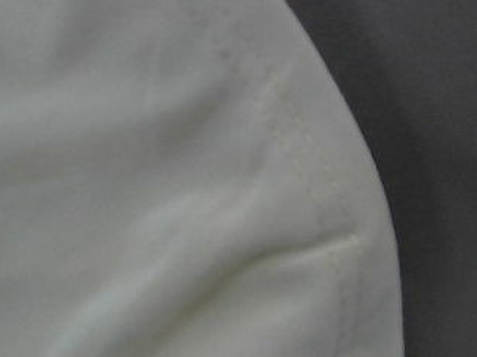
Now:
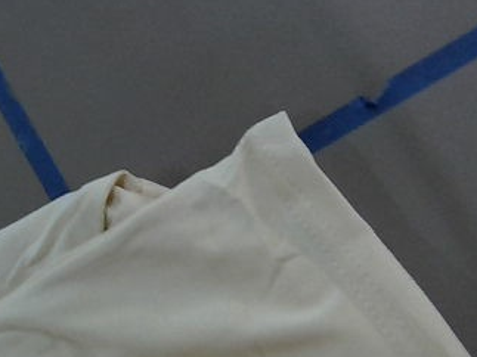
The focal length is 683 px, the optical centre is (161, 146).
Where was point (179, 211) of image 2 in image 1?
out of view
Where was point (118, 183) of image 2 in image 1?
out of view
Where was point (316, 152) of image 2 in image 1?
out of view
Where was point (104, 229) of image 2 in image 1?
out of view
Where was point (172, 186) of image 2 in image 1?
out of view
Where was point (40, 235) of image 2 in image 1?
out of view
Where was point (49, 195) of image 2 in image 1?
out of view
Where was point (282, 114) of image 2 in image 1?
out of view
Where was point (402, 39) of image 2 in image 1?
out of view
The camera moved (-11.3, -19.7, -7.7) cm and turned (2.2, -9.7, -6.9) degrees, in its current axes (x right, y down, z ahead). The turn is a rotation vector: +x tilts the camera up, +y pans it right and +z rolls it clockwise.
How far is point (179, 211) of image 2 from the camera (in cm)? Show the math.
Match in image 1: out of view, so can't triangulate
Depth ≈ 26.5 cm
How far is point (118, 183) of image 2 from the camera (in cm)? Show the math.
Match in image 1: out of view, so can't triangulate
Depth ≈ 27.9 cm
